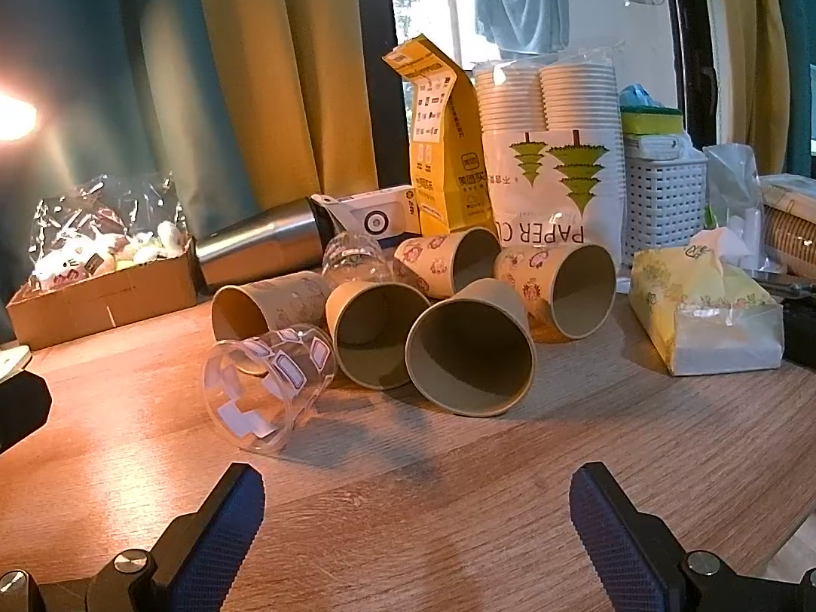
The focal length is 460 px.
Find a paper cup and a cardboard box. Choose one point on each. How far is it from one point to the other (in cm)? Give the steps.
Paper cup: pixel (371, 318), depth ≈ 32.0 cm
Cardboard box: pixel (132, 294), depth ≈ 46.6 cm
Gap in the image plane ≈ 30.3 cm
Depth gap = 46.6 - 32.0 = 14.6 cm
Straight-line distance = √(gap in the image plane² + depth gap²) = √(30.3² + 14.6²) = 33.6 cm
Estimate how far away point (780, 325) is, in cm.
24.6
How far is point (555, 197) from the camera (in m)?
0.40
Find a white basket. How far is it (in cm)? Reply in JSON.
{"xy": [664, 188], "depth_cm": 38.2}
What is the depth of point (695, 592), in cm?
6.3
